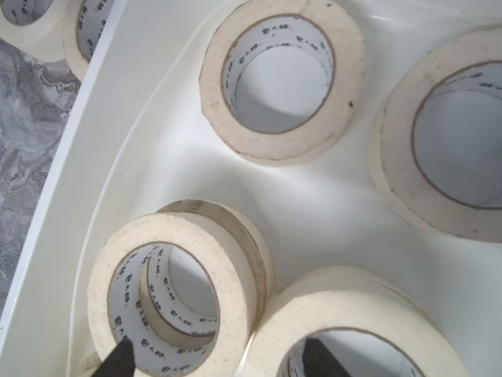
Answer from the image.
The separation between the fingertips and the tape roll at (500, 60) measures 22 centimeters.
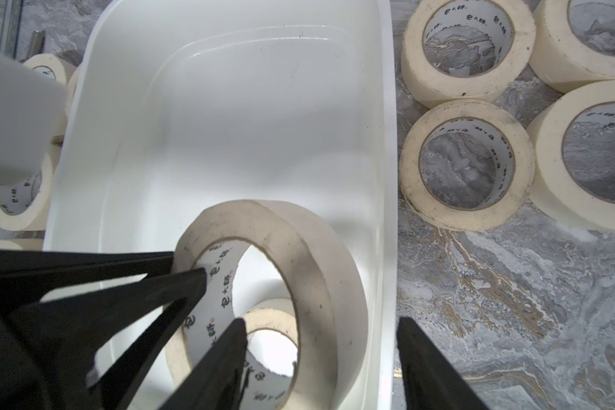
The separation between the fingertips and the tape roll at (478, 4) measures 32 centimeters.
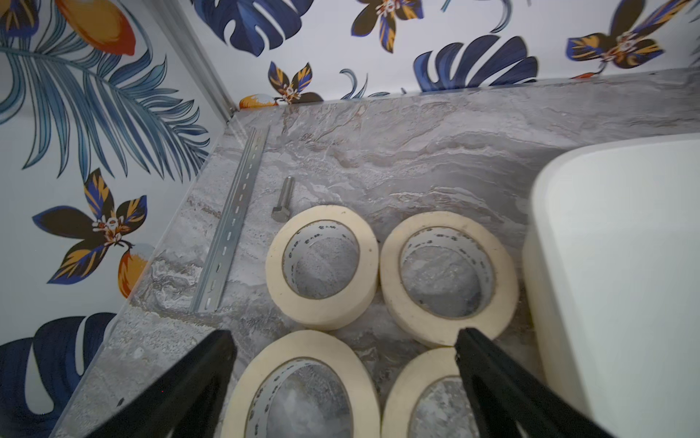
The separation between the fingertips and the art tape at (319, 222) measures 18 centimeters.
